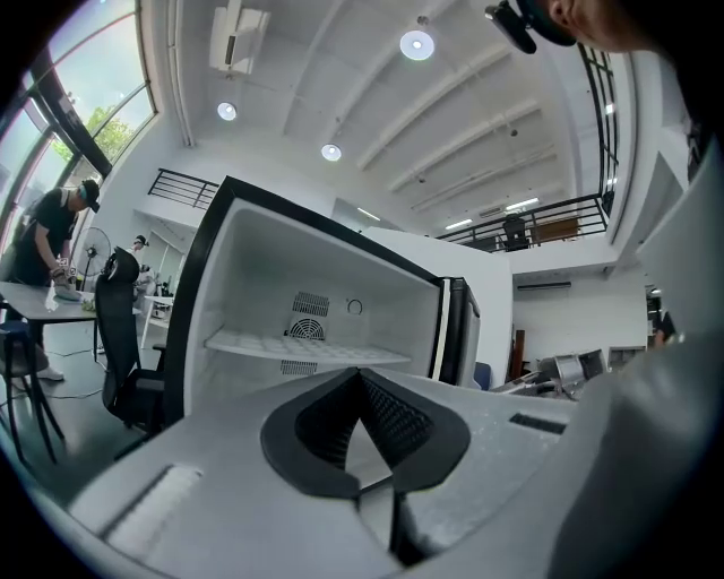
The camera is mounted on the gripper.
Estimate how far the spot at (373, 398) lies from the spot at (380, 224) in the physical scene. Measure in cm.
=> 604.8 centimeters
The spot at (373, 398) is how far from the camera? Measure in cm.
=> 9.0 centimeters
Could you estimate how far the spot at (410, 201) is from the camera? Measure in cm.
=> 592.6 centimeters
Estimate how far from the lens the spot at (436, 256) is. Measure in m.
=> 2.506 meters
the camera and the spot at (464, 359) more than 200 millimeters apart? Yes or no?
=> yes
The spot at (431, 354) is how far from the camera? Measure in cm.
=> 31.4 centimeters
